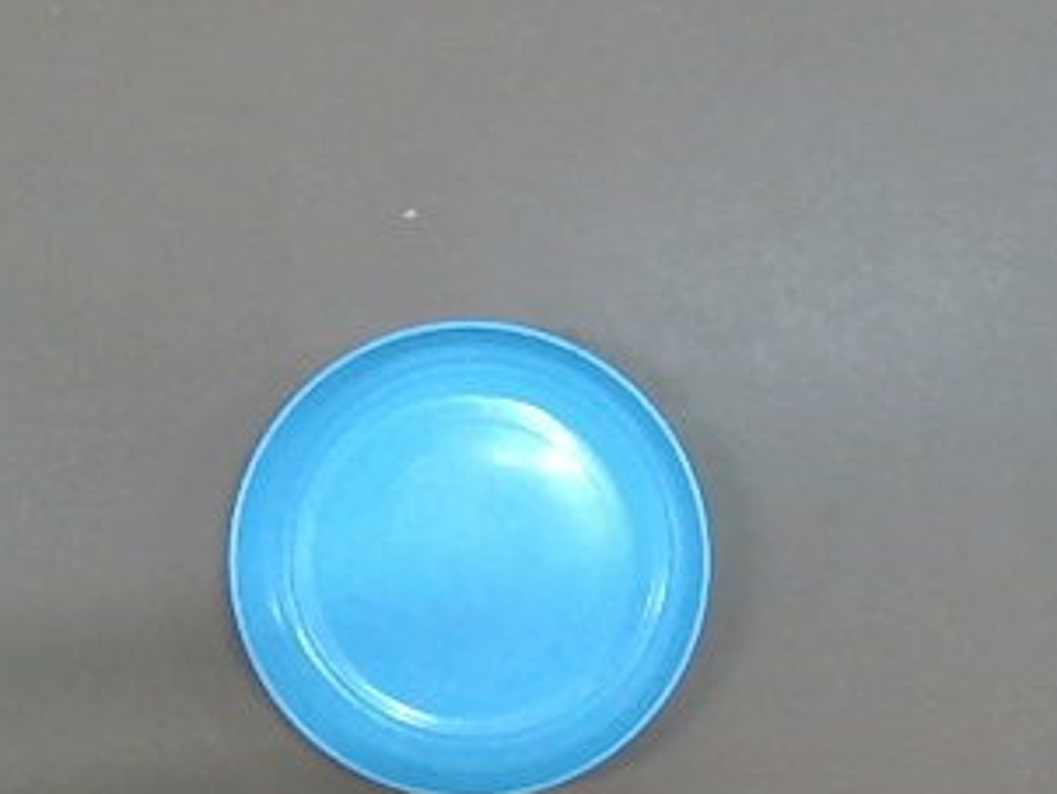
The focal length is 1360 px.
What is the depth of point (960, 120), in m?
0.575
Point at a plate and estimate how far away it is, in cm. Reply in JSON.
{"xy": [470, 515], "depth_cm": 57.1}
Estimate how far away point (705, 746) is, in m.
0.580
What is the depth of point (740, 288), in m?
0.576
